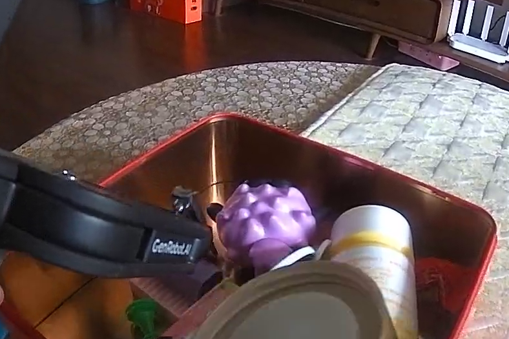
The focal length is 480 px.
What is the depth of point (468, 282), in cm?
23.3
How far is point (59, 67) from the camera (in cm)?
170.3
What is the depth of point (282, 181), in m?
0.297
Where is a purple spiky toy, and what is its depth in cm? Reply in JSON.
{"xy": [261, 222], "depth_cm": 23.7}
